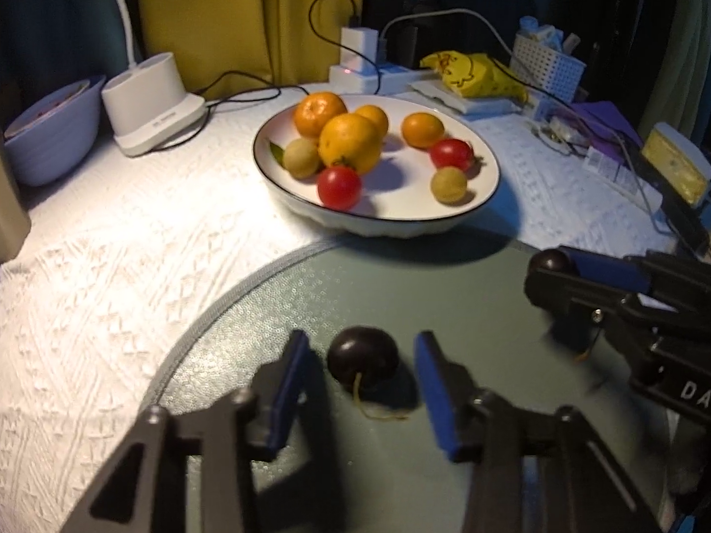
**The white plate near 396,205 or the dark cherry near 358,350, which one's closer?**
the dark cherry

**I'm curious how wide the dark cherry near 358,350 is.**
1.1 in

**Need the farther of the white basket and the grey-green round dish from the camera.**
the white basket

